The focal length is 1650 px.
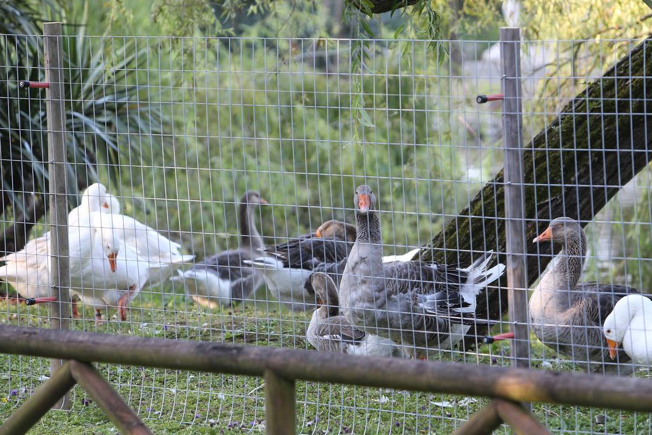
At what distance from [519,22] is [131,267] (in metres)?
5.70

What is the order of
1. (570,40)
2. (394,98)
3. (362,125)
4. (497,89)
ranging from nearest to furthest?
(570,40) < (362,125) < (394,98) < (497,89)

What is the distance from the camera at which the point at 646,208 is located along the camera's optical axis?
703 inches

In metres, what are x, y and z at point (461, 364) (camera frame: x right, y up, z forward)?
(0.42, -0.45, 5.08)

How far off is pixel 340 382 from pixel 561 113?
4523mm

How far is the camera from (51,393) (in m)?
5.94

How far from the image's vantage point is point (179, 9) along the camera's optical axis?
631 inches

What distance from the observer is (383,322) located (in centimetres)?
977

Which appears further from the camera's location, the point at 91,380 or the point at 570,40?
the point at 570,40

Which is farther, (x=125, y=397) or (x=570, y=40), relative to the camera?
(x=125, y=397)

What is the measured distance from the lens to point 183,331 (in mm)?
13378

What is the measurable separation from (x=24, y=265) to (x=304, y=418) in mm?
5163

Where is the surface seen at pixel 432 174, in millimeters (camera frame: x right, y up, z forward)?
(1561, 631, 24142)

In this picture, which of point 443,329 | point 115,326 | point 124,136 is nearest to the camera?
point 443,329

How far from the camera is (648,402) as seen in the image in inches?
181

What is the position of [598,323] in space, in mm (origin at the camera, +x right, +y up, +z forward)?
(1618, -631, 9803)

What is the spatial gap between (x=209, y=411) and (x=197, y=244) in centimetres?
2090

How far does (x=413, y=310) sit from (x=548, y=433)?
4730 mm

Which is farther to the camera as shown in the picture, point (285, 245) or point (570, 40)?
point (285, 245)

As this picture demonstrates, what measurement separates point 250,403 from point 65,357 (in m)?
4.38

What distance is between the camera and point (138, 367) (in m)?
11.4

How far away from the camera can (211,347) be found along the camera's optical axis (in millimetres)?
5554

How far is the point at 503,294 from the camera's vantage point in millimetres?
12027
